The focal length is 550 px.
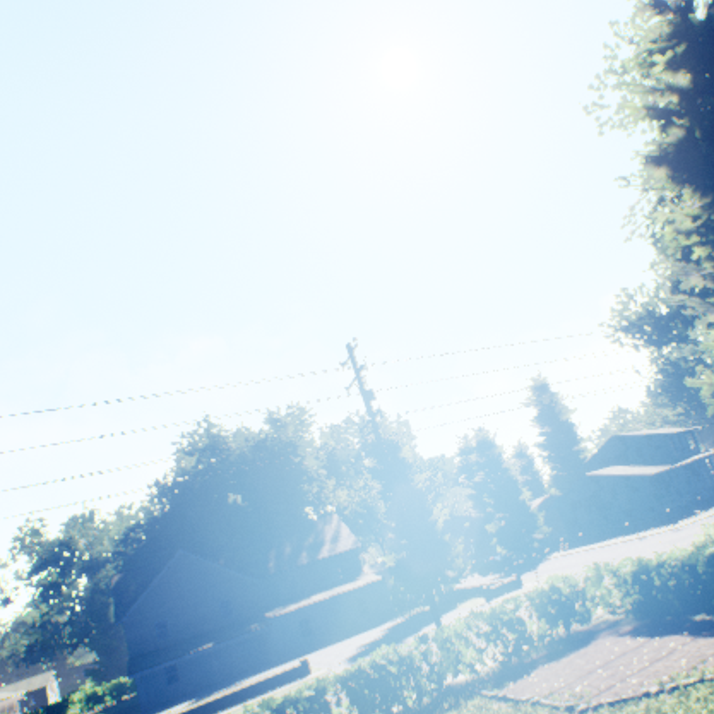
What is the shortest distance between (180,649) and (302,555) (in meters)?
13.0

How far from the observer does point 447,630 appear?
49.5 feet

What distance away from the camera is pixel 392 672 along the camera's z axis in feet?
46.7

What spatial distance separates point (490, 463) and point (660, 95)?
53.7 metres

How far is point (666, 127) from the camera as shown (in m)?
10.1

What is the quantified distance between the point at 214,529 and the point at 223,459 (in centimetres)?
924

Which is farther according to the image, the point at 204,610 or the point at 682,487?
the point at 682,487

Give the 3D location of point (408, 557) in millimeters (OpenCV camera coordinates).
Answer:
(4212, 16244, 42033)

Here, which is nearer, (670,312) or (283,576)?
(670,312)

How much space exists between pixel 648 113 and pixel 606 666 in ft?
39.9

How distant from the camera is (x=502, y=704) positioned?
12.0 meters

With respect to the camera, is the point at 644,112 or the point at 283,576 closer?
the point at 644,112

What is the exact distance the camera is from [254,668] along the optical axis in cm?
4303

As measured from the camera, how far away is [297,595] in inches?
1891

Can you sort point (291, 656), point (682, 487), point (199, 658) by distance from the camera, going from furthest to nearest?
point (682, 487)
point (199, 658)
point (291, 656)

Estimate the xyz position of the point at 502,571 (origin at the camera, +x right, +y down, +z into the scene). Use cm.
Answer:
(1541, 2275, 5390)

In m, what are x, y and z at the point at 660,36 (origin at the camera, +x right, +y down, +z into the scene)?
(5.61, -5.78, 10.23)

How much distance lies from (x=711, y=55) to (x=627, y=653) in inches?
509

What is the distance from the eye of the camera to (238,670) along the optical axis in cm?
4432

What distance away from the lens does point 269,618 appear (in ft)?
138

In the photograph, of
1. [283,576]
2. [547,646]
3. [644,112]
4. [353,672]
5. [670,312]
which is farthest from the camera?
[283,576]

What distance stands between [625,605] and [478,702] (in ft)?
22.6

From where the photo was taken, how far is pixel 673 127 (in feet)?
32.8
